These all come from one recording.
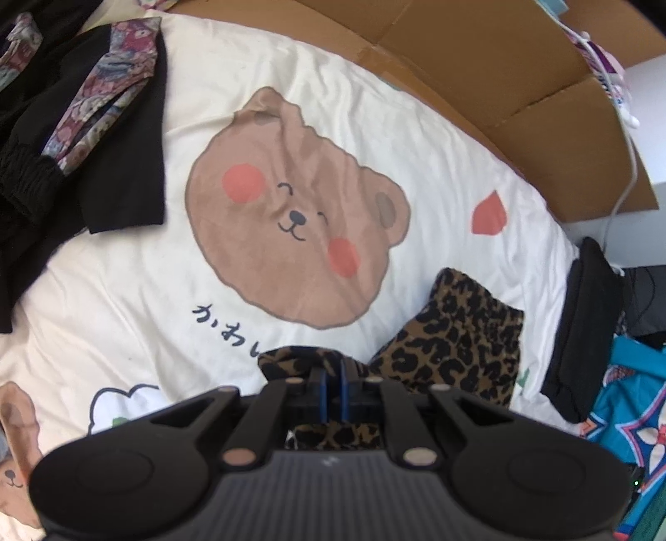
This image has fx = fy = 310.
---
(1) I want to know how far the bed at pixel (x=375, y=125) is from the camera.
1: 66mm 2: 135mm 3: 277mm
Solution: 3
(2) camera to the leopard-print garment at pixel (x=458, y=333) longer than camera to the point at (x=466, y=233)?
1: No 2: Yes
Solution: 1
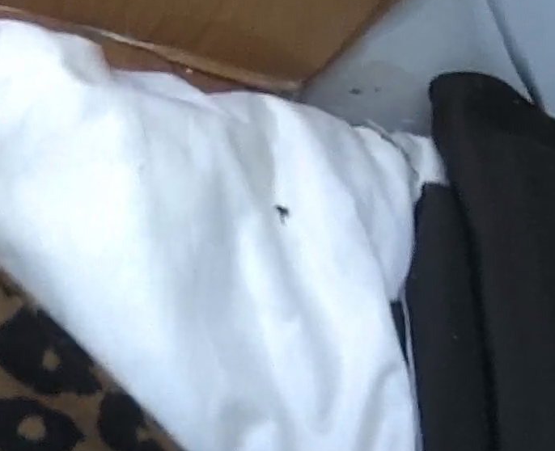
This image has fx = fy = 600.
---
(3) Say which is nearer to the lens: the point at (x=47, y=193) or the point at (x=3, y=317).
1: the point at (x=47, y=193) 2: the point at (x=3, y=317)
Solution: 2
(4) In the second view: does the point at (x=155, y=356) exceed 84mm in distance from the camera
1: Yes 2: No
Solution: 1
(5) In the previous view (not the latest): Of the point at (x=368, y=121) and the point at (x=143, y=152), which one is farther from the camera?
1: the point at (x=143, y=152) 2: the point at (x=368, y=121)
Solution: 2
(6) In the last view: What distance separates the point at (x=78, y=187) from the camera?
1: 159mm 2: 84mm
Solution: 1
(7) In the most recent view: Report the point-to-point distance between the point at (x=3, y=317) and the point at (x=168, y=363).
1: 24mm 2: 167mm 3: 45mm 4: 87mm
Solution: 3
